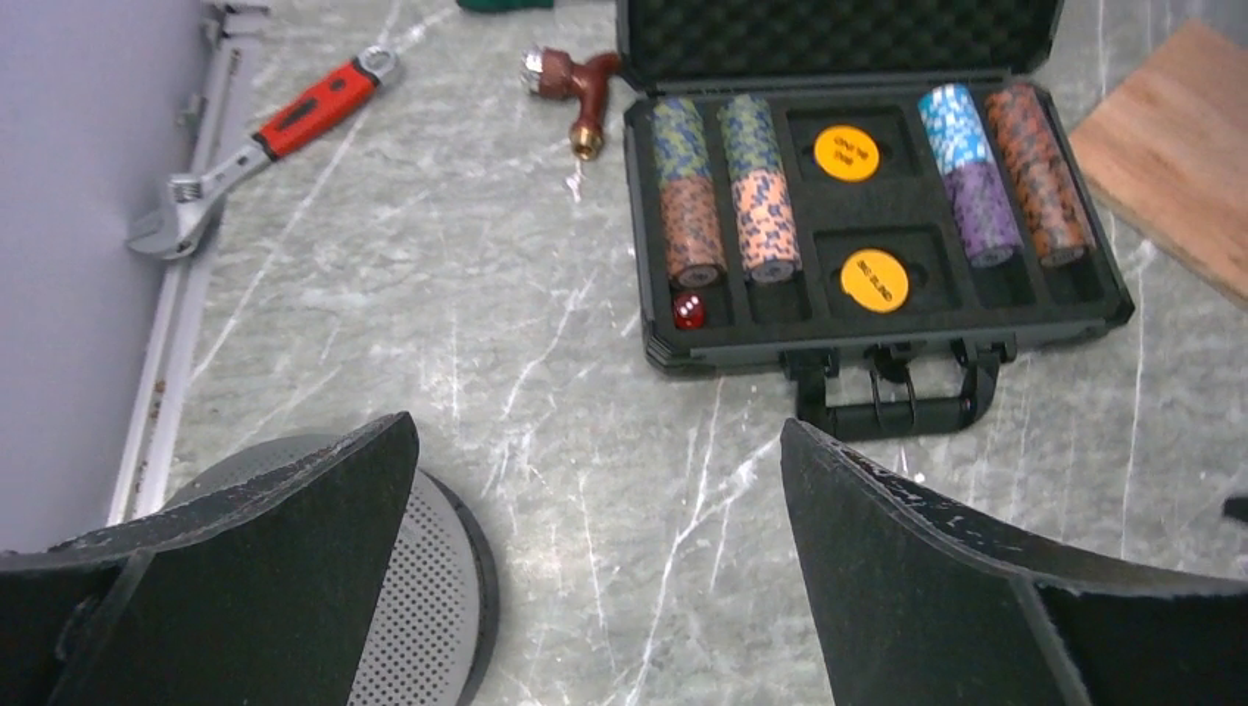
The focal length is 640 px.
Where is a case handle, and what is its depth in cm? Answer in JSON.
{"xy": [877, 419], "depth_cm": 42.5}
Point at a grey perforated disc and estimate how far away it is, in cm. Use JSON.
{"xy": [414, 669], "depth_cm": 32.9}
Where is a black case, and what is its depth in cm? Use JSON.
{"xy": [842, 59], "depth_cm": 49.4}
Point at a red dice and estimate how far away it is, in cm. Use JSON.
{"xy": [686, 309], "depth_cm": 42.5}
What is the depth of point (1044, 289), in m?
0.43
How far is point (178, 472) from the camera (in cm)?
42.8
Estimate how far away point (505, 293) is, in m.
0.48
